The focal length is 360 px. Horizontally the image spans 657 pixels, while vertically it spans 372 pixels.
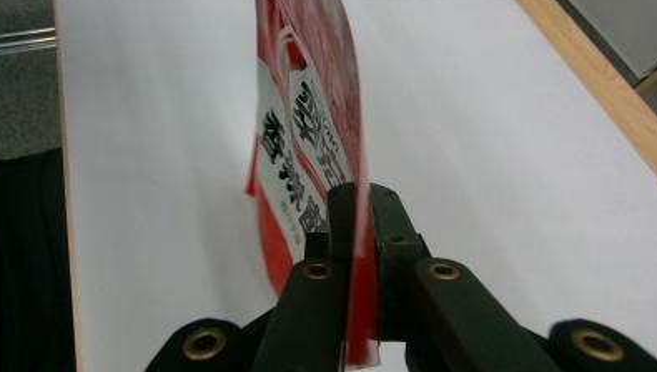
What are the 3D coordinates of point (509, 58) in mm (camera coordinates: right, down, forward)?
(197, -139, 393)

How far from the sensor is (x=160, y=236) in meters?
0.263

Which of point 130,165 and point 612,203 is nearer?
point 130,165

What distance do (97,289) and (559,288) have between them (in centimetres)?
33.9

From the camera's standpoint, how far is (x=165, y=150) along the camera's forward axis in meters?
0.295

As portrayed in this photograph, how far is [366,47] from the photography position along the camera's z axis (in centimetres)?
37.6

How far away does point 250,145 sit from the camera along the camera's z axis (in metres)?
0.306

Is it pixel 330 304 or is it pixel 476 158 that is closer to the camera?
pixel 330 304

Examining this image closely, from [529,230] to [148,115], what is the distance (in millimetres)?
336

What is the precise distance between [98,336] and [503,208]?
31.6 centimetres

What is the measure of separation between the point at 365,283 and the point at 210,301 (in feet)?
0.663

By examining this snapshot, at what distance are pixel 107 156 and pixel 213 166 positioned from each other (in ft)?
0.276

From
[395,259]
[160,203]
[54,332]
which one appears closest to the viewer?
[395,259]

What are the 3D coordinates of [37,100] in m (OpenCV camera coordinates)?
(-0.840, -0.248, 1.033)

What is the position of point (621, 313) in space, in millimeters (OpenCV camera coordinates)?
(225, 98, 276)

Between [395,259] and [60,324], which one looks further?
[60,324]

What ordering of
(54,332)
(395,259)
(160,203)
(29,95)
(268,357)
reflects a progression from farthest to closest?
(29,95) → (54,332) → (160,203) → (395,259) → (268,357)

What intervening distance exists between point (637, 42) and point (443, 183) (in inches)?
53.95

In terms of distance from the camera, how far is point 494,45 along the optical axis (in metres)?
0.400

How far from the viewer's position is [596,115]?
1.209 ft

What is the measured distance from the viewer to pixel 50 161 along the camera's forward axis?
38.9 cm

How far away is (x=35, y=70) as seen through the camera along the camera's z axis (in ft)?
3.533

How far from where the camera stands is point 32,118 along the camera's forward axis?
1.004 m
